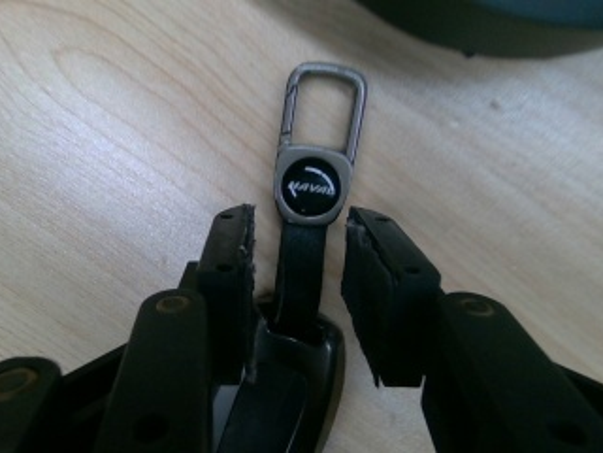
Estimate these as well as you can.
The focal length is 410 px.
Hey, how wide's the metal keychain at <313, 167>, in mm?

21

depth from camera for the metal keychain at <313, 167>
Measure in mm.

91

